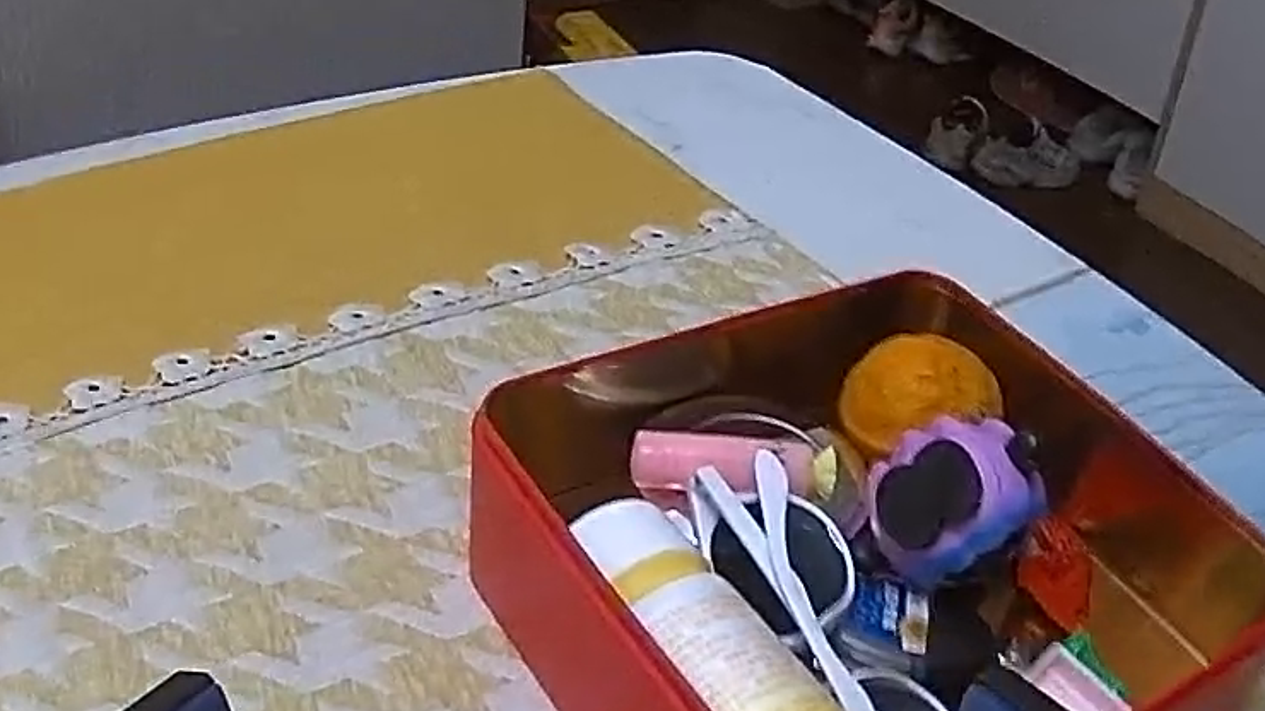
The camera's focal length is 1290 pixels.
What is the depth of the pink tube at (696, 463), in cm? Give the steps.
Real size ≈ 5.4 cm
Opposite edges: (631, 461), (812, 467)
Apparent size = √((812 - 631)² + (467 - 461)²) = 181 px
Distance = focal length · real size / apparent size = 1290 · 5.4 / 181 = 38.5 cm
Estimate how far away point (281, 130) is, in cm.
60.8
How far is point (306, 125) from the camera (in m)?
0.610
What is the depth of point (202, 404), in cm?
44.5
